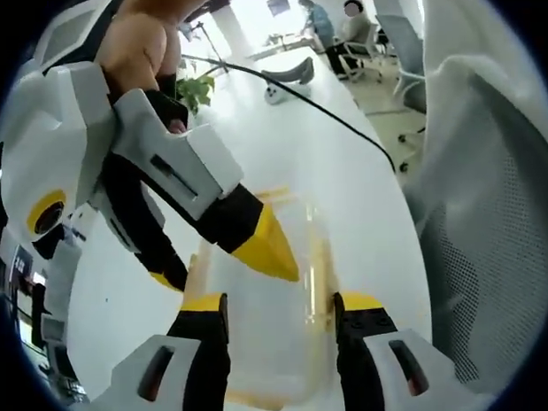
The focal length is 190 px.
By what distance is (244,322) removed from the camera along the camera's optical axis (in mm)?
176

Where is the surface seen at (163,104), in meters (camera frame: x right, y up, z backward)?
(-0.054, 0.049, -0.070)

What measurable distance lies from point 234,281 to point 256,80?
87.4 cm

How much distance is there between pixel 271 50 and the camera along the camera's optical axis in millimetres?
2411

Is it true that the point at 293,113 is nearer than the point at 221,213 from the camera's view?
No

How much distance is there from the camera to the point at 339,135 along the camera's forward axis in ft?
0.99

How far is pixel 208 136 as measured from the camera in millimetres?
71

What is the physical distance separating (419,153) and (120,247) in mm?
1703

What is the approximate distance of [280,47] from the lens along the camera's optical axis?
7.662 feet

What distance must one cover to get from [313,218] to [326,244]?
0.04 meters

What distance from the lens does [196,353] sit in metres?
0.05

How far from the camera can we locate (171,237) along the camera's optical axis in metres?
0.30

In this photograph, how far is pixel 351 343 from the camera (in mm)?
56

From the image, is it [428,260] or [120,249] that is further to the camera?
[120,249]

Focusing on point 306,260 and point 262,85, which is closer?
point 306,260

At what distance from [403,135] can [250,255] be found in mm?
1611

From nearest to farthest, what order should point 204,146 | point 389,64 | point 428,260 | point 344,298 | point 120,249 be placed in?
point 204,146 < point 344,298 < point 428,260 < point 120,249 < point 389,64

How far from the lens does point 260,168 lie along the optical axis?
31.6 cm

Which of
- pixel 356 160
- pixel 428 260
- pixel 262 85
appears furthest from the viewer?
pixel 262 85

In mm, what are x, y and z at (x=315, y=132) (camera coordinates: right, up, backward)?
(77, 136, -326)

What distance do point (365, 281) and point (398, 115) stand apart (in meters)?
1.88

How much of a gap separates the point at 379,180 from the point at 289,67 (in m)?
0.82

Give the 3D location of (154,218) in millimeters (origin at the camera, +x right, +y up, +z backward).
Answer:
(-93, -10, -124)
